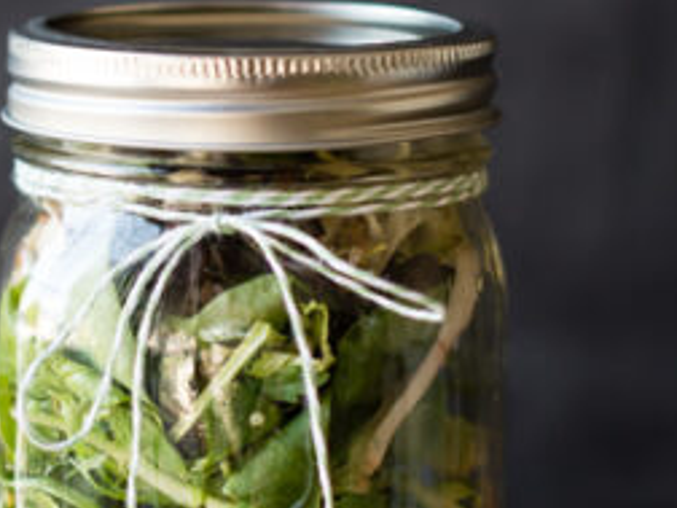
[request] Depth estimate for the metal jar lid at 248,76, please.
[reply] About 67.4 centimetres from the camera.
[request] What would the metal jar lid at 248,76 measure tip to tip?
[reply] It comes to about 8.9 centimetres.
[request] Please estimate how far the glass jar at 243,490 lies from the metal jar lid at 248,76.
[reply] About 7.6 centimetres apart.
